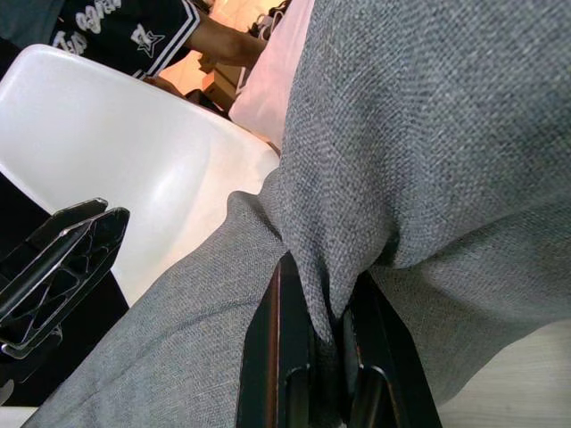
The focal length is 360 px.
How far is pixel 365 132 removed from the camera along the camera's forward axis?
6.5 cm

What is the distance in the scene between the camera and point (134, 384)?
0.423ft

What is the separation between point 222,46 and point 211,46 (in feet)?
0.09

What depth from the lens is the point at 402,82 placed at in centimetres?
6.1

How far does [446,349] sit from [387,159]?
0.279ft

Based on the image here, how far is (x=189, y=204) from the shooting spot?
754mm

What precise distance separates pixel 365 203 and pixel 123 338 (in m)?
0.13

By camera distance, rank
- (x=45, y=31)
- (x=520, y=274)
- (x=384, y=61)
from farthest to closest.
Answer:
(x=45, y=31) → (x=520, y=274) → (x=384, y=61)

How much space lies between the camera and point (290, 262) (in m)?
0.09

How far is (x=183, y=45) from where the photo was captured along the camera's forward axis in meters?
0.89

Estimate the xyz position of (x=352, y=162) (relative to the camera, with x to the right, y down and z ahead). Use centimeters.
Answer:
(1.2, -0.8, 6.6)

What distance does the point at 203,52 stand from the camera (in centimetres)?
90.8

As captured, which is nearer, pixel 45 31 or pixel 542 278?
pixel 542 278

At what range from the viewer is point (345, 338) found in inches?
2.90

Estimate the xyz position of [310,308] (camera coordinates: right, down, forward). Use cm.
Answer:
(0.5, 2.0, 7.4)

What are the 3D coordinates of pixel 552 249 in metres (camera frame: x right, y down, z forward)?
(0.061, 0.009, 0.084)

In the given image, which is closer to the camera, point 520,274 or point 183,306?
point 520,274

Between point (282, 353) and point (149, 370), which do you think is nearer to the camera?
point (282, 353)

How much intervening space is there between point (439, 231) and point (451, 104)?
0.03m

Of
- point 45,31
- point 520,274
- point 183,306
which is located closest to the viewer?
point 520,274

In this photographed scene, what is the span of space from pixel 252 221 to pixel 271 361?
0.232ft

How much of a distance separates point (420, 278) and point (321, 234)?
4.4cm

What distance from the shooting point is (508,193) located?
0.202ft
